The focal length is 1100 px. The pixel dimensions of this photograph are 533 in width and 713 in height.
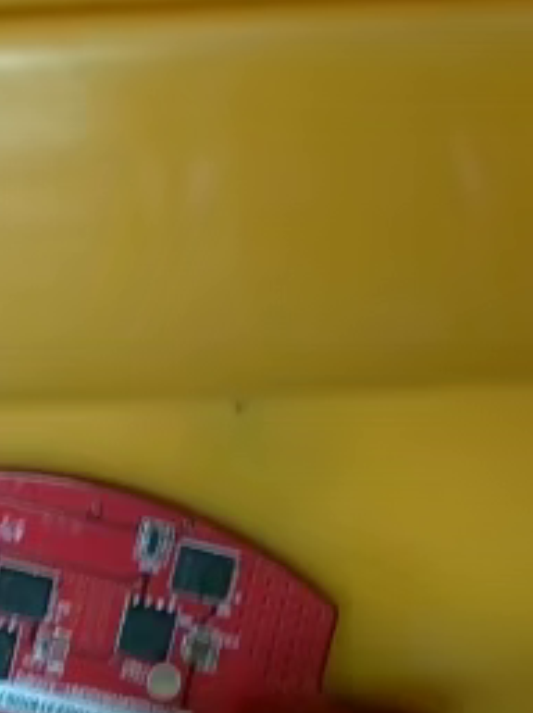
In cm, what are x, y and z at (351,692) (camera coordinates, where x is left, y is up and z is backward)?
(-1.0, -3.7, -12.2)

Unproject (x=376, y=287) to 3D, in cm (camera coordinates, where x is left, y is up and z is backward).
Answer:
(-1.1, 0.7, -10.7)

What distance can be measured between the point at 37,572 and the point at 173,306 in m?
0.03

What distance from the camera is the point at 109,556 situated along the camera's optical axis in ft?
0.39

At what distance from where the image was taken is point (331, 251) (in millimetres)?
106

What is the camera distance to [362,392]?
11.1 cm

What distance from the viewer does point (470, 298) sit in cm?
10.6

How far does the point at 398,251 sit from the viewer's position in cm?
10.6

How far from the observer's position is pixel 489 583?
0.382 ft

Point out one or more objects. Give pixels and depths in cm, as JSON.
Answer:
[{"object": "round red circuit board", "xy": [68, 645], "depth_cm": 12.0}]

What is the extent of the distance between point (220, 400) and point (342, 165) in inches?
1.08

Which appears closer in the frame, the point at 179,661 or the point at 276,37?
the point at 276,37

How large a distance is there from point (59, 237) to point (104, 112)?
0.01m

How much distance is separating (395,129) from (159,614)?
5.7 centimetres

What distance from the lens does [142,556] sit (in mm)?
118

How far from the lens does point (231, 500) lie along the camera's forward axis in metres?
0.12
